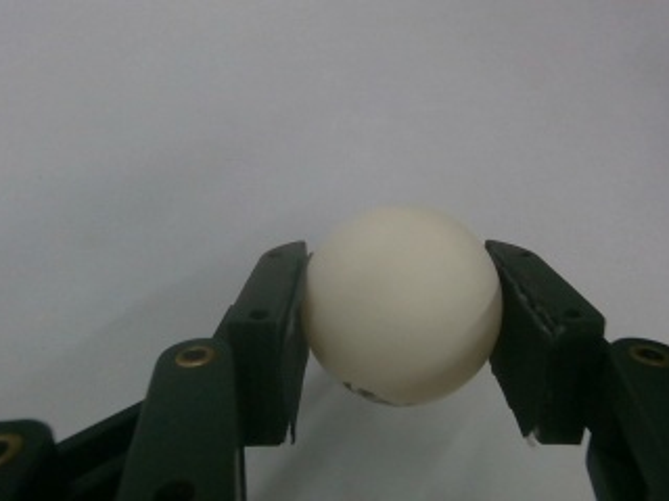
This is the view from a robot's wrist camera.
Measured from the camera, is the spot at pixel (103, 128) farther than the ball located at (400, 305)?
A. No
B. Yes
B. Yes

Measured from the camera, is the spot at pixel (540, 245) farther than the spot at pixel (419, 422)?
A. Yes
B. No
A. Yes

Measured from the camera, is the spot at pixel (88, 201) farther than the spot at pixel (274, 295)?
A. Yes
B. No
A. Yes

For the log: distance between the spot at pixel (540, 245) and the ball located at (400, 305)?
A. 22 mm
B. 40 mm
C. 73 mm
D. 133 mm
D. 133 mm

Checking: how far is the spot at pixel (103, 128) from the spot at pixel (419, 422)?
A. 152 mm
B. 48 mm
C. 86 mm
A. 152 mm

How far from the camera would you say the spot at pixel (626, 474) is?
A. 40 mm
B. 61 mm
B. 61 mm

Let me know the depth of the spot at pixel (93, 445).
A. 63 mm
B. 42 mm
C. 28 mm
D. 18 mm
A. 63 mm

